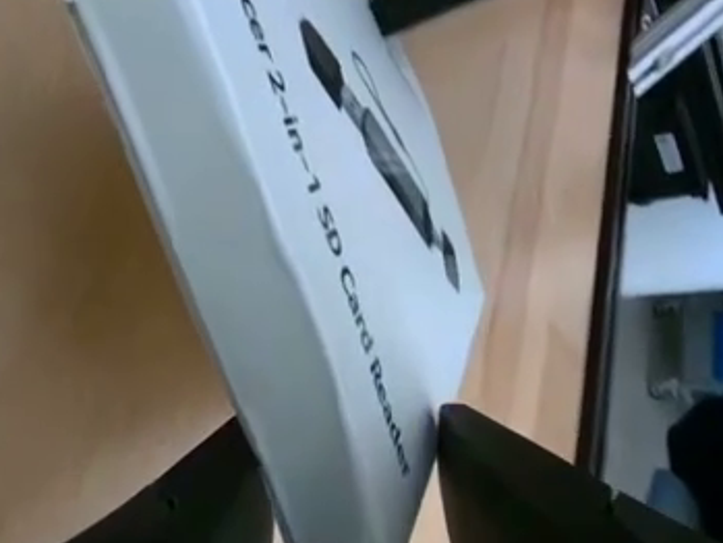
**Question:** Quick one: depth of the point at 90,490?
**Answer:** ~99 mm

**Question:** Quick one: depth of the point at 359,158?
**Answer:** ~106 mm

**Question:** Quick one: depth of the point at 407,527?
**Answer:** ~86 mm

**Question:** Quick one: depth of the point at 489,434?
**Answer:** ~92 mm

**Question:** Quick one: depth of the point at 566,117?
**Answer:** ~316 mm

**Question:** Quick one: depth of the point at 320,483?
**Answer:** ~76 mm

